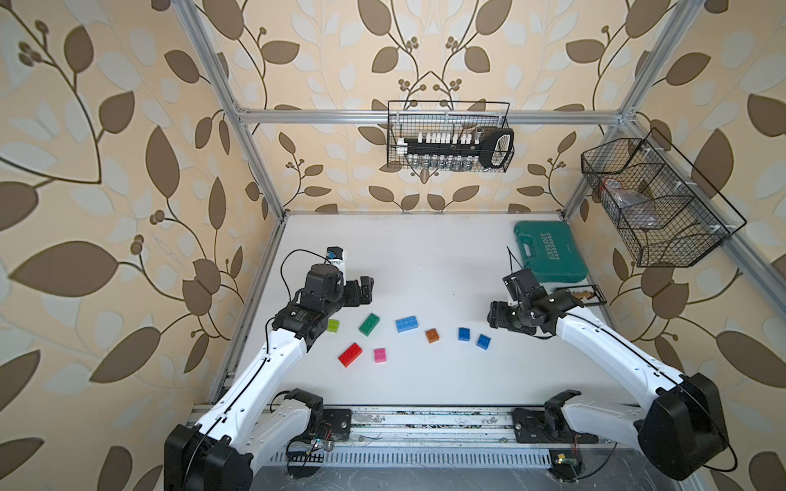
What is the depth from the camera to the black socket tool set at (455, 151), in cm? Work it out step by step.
Edges: (455, 133), (455, 169)
True size ≈ 10.7 cm
Size in the image = 169 − 133 = 36 px
Focal length ≈ 300 px
Depth = focal length × true size / size in the image = 300 × 10.7 / 36 = 89.2 cm
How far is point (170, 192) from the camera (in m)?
0.71
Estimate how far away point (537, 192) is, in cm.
117.9
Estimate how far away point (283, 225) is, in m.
1.22
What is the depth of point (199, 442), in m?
0.41
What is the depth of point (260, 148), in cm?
104.3
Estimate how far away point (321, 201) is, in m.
1.23
